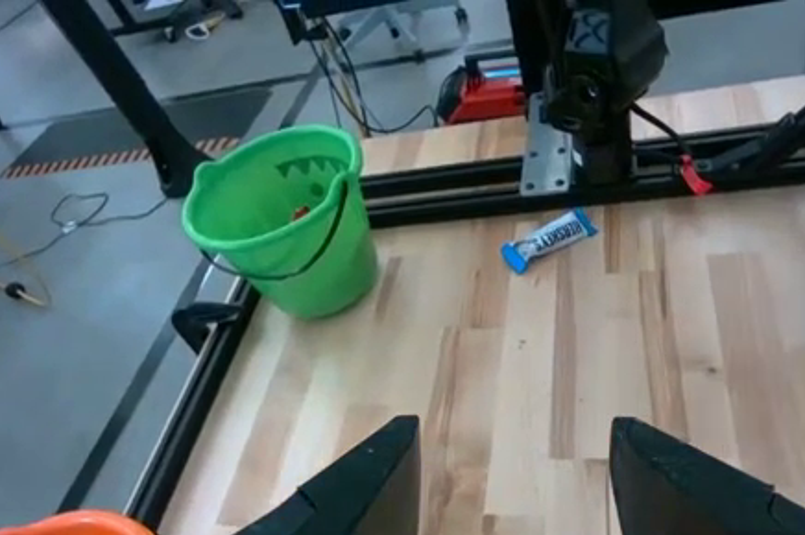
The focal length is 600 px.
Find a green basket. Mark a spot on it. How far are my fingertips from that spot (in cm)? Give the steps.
Where the fingertips would meet: pixel (518, 442), depth ≈ 11.0 cm
Green basket: pixel (303, 259), depth ≈ 50.5 cm
Forward = object depth - fingertip depth = 50.5 - 11.0 = 39.5 cm
Right of the fingertips ≈ -14.5 cm
Down from the fingertips ≈ -8.5 cm
Total distance = √(forward² + right² + down²) = √(39.5² + (-14.5)² + (-8.5)²) = 42.9 cm
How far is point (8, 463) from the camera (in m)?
1.785
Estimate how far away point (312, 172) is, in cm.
59.7
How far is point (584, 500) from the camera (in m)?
0.413
